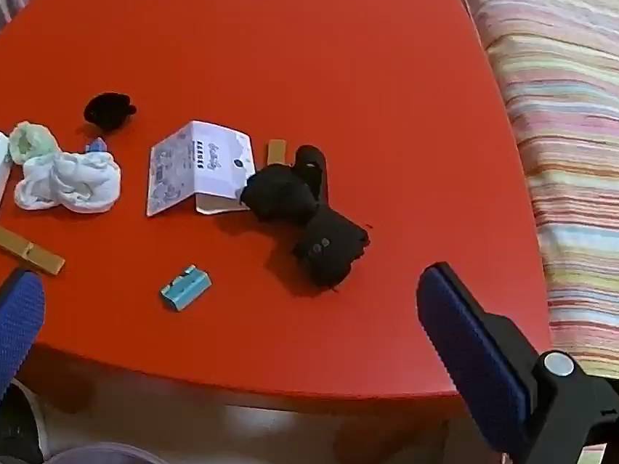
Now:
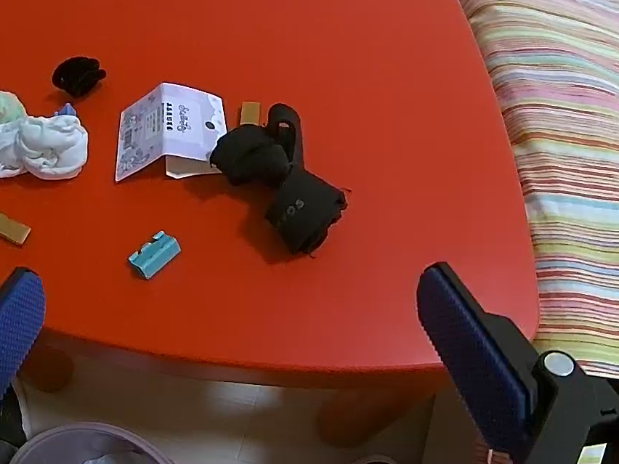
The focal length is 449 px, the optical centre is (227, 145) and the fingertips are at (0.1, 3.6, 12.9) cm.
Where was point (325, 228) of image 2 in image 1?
[349, 264]
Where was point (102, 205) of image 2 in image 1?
[134, 238]
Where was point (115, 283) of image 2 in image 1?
[146, 314]
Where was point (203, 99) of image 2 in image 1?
[231, 138]
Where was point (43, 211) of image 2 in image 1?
[77, 243]
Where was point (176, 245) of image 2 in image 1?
[207, 279]
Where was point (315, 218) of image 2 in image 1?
[340, 254]
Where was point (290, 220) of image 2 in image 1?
[316, 256]
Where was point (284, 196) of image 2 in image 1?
[310, 234]
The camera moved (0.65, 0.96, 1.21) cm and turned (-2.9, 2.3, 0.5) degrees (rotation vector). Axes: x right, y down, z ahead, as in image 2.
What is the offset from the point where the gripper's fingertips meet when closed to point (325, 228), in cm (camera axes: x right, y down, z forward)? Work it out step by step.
In image 1: (349, 264)
Lens distortion: too large to triangulate
Depth by eye ≈ 21.7 cm
Right of the camera ≈ 4.9 cm
Down from the camera ≈ 4.1 cm
From the fingertips = (right, down, depth) - fingertips = (4.9, 4.1, 21.7) - (0.1, 3.6, 12.9) = (4.8, 0.5, 8.8) cm
Between the fingers? no
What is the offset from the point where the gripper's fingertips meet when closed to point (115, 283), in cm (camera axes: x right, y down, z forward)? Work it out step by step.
In image 1: (146, 314)
Lens distortion: too large to triangulate
Depth by eye ≈ 22.9 cm
Right of the camera ≈ -6.0 cm
Down from the camera ≈ 7.4 cm
From the fingertips = (right, down, depth) - fingertips = (-6.0, 7.4, 22.9) - (0.1, 3.6, 12.9) = (-6.1, 3.8, 10.0) cm
Between the fingers? no
